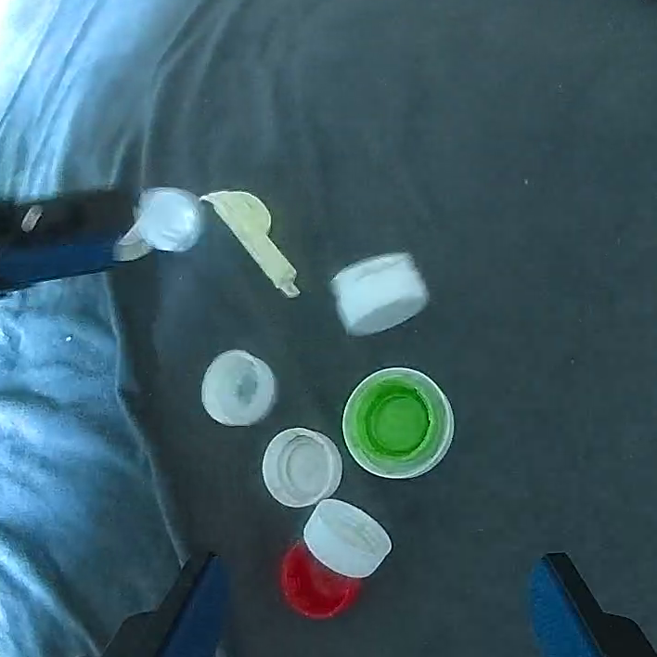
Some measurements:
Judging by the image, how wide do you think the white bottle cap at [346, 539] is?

About 0.033 m.

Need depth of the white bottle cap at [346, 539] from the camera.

About 0.209 m.

